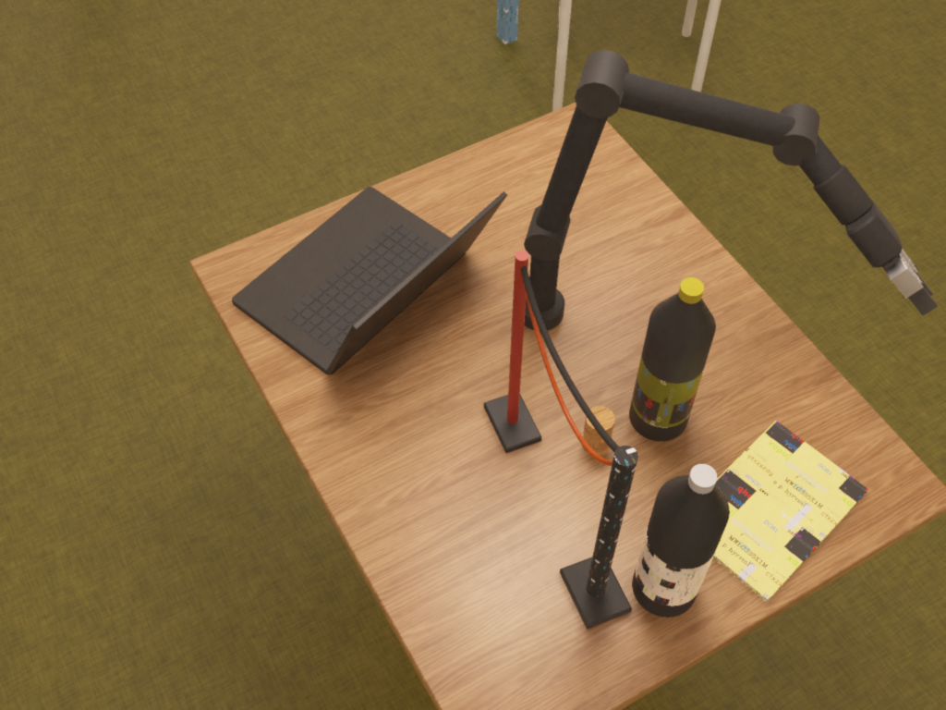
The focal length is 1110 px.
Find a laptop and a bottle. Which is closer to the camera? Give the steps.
Laptop: pixel (353, 276), depth: about 179.9 cm
Bottle: pixel (680, 542), depth: about 130.1 cm
Comparison: 130.1 < 179.9
Closer to the camera: bottle
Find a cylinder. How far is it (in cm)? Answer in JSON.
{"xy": [592, 434], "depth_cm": 157.9}
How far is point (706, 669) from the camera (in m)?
2.258
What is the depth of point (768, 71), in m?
3.297
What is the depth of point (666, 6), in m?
3.469
